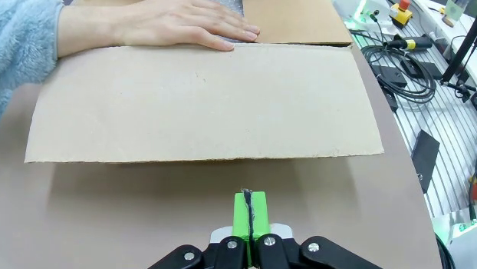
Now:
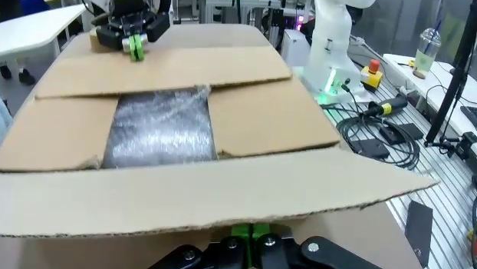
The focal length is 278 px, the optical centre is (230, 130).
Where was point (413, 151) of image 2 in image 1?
[430, 86]
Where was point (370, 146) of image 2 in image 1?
[390, 73]
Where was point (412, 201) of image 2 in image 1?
[421, 131]
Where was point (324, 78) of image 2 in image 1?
[354, 5]
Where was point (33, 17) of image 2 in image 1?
out of view
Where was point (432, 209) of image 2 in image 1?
[439, 143]
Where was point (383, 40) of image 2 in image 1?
out of view
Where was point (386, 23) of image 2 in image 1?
out of view
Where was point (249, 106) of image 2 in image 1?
[278, 5]
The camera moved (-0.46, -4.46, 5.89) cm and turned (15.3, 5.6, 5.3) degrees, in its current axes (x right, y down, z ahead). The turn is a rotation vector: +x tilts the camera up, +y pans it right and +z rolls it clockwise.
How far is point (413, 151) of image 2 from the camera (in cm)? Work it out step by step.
In image 1: (430, 86)
Lens distortion: too large to triangulate
Depth: about 59.7 cm
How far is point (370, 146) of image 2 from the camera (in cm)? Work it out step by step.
In image 1: (390, 73)
Lens distortion: too large to triangulate
Depth: about 62.5 cm
